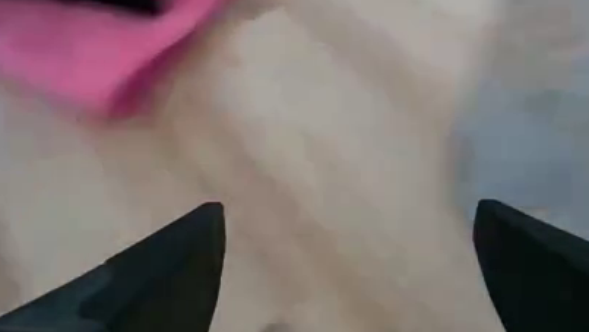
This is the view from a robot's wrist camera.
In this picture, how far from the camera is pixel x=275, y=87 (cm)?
24.6 cm.
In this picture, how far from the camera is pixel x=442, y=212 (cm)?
20.0 cm.
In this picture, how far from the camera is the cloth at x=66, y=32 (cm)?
25.7 cm.
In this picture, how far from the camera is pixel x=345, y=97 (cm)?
24.0 cm.
